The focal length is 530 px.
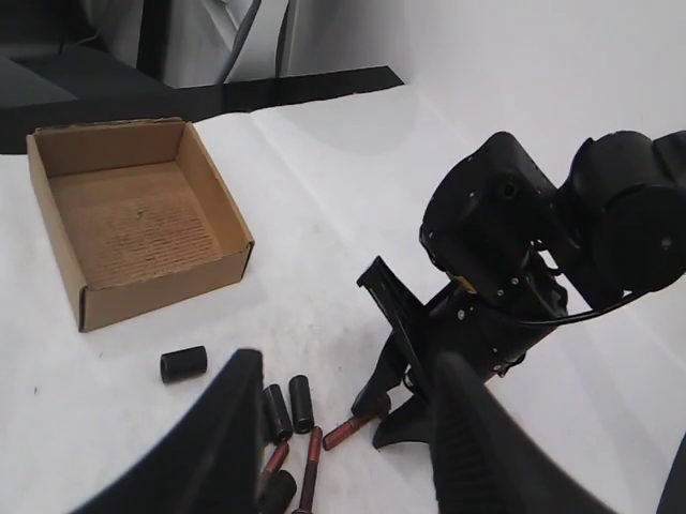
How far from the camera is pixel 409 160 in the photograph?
0.628m

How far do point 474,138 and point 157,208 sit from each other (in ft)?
1.304

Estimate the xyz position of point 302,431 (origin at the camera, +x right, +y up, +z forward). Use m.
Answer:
(-0.028, -0.132, 0.356)

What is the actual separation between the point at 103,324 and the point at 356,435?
0.615ft

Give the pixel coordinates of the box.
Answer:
[162,290]

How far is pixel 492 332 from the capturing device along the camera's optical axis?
0.978 ft

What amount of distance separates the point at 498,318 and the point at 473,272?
3.3cm

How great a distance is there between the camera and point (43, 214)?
0.388 m

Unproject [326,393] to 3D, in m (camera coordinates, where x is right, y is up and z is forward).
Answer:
(-0.013, -0.116, 0.384)

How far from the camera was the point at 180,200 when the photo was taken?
0.447 m

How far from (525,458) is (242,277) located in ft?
1.159

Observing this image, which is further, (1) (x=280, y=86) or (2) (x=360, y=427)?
(1) (x=280, y=86)

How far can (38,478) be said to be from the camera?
28.7 cm

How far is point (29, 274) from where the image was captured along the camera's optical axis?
1.186ft

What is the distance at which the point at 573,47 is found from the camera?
21.67 inches

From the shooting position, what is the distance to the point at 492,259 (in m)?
0.276

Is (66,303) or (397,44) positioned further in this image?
(397,44)

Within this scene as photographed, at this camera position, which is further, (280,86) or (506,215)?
(280,86)
